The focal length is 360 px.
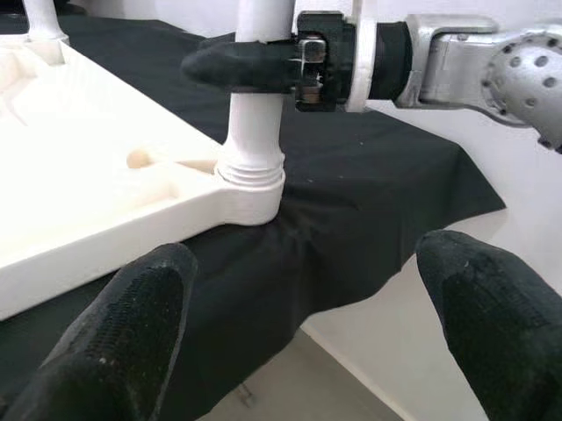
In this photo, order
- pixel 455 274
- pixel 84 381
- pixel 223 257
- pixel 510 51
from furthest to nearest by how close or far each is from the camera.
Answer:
1. pixel 223 257
2. pixel 510 51
3. pixel 455 274
4. pixel 84 381

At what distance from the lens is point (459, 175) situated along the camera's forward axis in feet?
1.679

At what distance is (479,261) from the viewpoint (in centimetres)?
7.7

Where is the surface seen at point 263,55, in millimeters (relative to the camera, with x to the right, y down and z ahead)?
(-13, -96, 220)

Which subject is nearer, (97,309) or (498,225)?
(97,309)

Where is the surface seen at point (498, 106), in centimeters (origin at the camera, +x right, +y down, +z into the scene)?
(13.3, -6.6, 22.2)

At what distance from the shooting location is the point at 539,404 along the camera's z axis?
5.8cm

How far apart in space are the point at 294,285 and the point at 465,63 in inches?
8.26

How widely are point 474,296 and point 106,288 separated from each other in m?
0.077

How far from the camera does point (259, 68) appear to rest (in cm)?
22.1

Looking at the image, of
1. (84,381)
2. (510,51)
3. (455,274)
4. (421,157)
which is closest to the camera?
(84,381)

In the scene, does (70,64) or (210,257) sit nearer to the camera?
(210,257)

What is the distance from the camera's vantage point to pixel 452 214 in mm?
520

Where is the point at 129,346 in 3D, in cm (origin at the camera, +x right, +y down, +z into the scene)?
(-2.8, 2.4, 6.3)

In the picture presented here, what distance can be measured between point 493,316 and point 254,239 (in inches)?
9.60

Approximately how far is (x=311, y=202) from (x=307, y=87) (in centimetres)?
14.7

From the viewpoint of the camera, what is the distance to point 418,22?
21.8 centimetres

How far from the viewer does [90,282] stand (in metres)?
0.238

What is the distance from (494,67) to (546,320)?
20.0 centimetres

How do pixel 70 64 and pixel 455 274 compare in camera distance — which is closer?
pixel 455 274

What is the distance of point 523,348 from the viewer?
0.061 meters

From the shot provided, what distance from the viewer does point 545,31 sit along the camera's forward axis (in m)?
0.199

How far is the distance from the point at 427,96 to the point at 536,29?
0.065 meters
